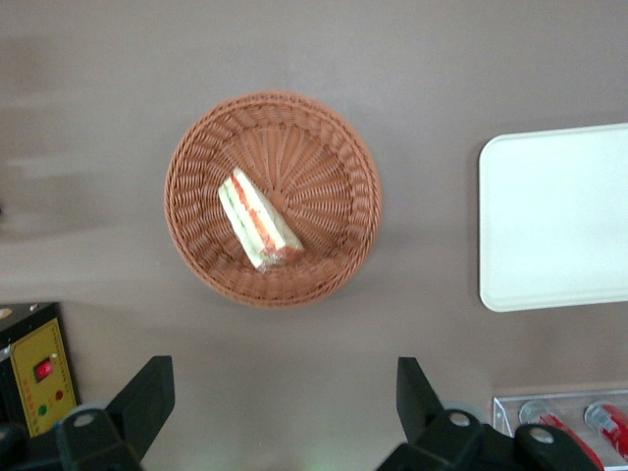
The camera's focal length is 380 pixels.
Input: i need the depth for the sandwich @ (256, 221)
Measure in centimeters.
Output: The depth is 47.6 centimeters.
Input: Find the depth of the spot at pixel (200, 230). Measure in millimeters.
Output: That's 554 millimeters.
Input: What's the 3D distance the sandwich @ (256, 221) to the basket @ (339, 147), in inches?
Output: I get 6.1 inches.
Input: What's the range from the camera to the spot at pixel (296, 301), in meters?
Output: I'd estimate 0.540 meters.
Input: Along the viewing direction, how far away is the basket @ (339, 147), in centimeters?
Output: Close to 52.0 centimeters.
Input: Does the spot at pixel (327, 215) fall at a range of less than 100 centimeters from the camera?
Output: Yep
